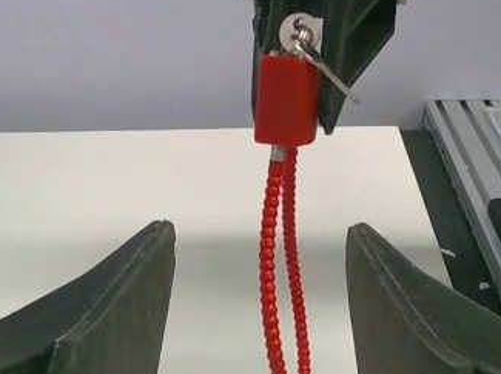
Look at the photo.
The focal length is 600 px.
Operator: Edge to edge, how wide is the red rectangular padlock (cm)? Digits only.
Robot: 2.1
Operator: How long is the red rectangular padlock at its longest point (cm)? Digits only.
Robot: 3.1
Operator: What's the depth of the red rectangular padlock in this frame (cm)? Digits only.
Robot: 20.5
